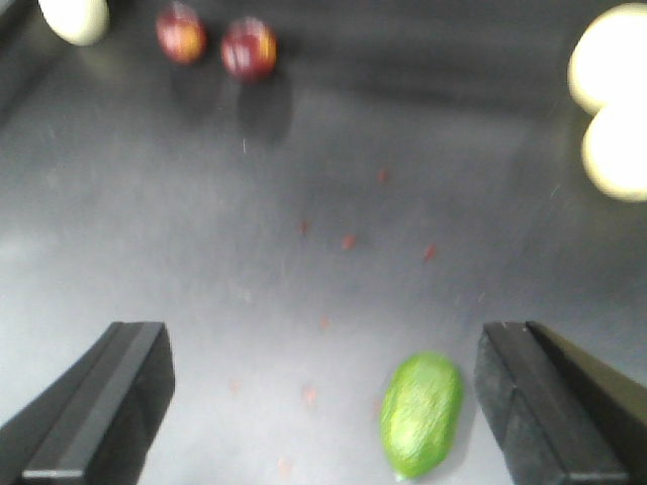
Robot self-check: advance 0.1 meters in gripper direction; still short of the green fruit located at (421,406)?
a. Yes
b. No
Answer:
a
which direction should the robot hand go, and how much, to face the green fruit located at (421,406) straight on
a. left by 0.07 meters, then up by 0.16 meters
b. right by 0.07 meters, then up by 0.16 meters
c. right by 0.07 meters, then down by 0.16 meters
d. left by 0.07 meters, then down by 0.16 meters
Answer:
c
